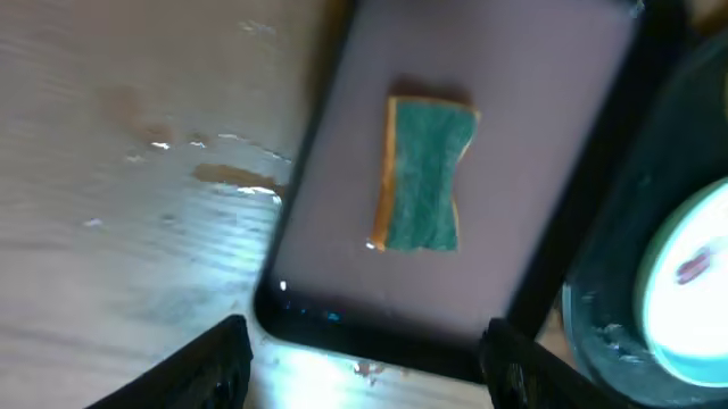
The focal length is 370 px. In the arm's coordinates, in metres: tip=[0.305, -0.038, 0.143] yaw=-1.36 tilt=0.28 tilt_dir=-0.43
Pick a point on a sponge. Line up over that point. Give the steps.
Sponge: pixel (430, 124)
Where the gripper would land: (327, 202)
Offset right in the image ≈ 0.058 m
Offset up in the image ≈ 0.050 m
Image right, in the arm's axes = (cos(yaw), sin(yaw)) = (cos(-1.36), sin(-1.36)) = (0.209, -0.978)
Image up, in the arm's axes = (-sin(yaw), cos(yaw)) = (0.978, 0.209)
Move = offset right × image right + offset up × image up = 0.058 × (0.209, -0.978) + 0.050 × (0.978, 0.209) = (0.061, -0.046) m
New position = tip + move = (0.305, -0.038) + (0.061, -0.046) = (0.366, -0.084) m
Length of the move = √(0.061² + (-0.046)²) = 0.076 m
Lined up before moving (within 0.02 m)? 0.076 ≥ 0.02, so no
